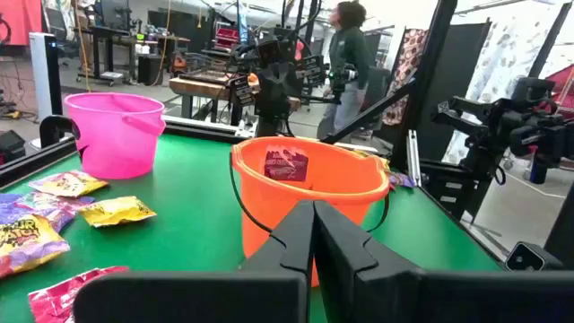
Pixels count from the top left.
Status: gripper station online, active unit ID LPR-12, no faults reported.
### Check whether the distance from the camera to the red packet near (286, 165) exceeds 62 cm. Write 1 for yes and 0 for no.
0

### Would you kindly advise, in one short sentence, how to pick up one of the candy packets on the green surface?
Grip the packet gently by its edge so that the wrapper and its contents aren't crushed.

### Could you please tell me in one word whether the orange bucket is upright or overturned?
Upright

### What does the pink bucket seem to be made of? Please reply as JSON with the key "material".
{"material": "plastic"}

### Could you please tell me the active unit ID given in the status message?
Unit ID LPR-12

### Report the depth value at the surface at (213, 149). [centimeters]
68.2 cm

### Has the surface at (36, 45) got more than 400 cm of space between it and the camera? Write 1 for yes and 0 for no.
0

